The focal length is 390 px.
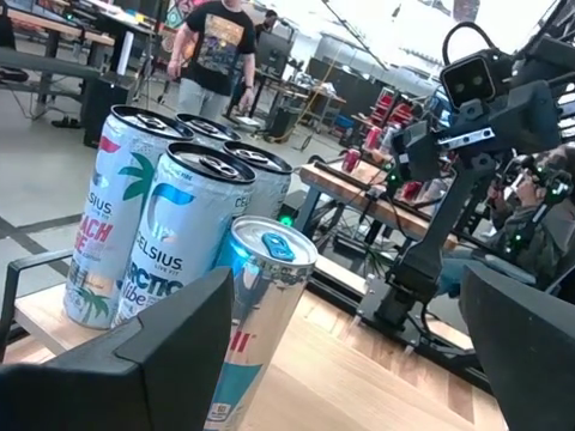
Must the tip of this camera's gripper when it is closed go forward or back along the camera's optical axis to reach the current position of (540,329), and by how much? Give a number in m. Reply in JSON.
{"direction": "back", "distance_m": 0.039}

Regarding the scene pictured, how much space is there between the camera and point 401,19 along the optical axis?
16.415 ft

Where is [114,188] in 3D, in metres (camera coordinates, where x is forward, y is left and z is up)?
(0.250, 0.108, 0.017)

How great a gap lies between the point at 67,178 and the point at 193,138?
2.84m

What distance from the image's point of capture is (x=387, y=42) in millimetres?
5113

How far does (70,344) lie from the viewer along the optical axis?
0.27 m

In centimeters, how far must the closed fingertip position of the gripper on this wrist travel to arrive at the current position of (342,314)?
65.7

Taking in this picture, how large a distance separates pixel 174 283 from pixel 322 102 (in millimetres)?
5603

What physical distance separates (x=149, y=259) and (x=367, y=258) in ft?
8.94

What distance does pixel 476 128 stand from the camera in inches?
14.81

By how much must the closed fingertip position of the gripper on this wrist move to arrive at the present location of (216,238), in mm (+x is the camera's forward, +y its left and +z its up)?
(117, 57, 6)

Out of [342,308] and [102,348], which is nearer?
[102,348]

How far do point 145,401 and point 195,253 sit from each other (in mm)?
166

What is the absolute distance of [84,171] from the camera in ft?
9.57

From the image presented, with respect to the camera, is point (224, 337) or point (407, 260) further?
point (407, 260)

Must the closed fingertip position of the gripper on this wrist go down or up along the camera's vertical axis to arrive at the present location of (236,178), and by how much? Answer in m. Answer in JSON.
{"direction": "up", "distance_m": 0.041}

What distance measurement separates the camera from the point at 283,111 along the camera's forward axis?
223.29 inches

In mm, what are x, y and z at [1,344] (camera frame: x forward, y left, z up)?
(298, 212, -96)

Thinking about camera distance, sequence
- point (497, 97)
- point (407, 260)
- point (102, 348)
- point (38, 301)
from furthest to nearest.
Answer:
point (407, 260)
point (497, 97)
point (38, 301)
point (102, 348)

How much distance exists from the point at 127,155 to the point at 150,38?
4.59 m

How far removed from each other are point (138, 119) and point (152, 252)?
90 millimetres

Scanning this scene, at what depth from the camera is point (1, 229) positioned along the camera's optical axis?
199.4 cm

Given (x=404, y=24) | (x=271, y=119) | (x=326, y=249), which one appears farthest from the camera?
(x=271, y=119)

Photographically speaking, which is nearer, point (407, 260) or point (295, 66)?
point (407, 260)

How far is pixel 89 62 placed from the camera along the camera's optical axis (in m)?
3.66

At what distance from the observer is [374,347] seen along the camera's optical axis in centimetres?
67.6

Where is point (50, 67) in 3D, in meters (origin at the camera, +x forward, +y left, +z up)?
(3.279, 1.934, 1.212)
